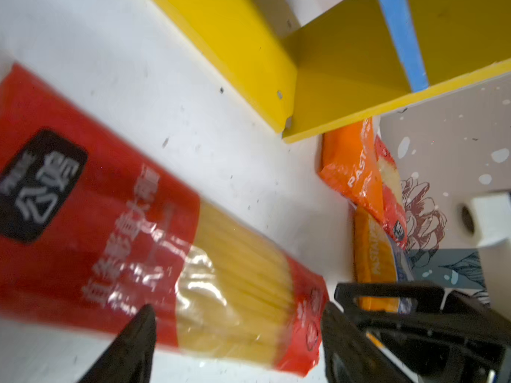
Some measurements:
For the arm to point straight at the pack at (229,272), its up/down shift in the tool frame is 0.04 meters down.
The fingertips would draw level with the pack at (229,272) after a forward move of 0.05 meters.
